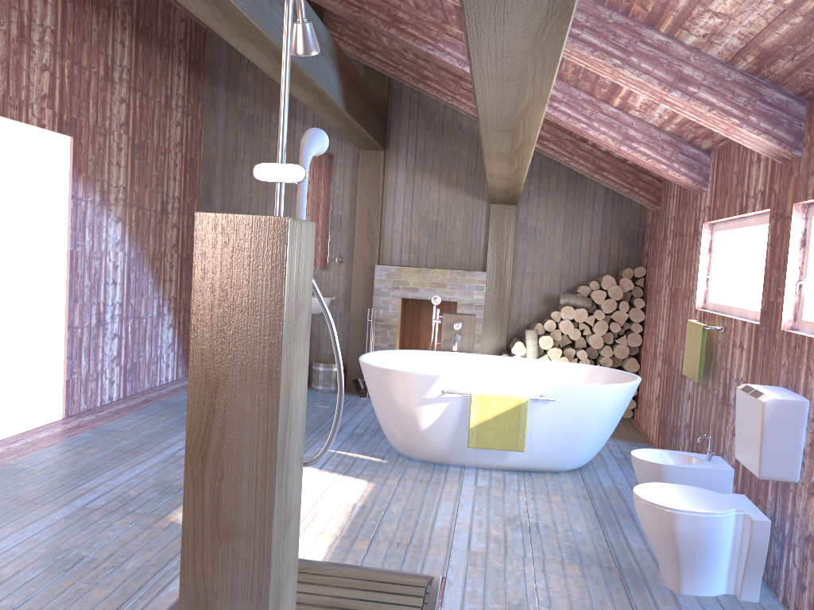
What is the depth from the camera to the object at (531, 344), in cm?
671.6
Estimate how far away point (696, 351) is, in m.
4.42
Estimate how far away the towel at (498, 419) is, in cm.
450.2
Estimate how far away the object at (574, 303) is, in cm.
670.8
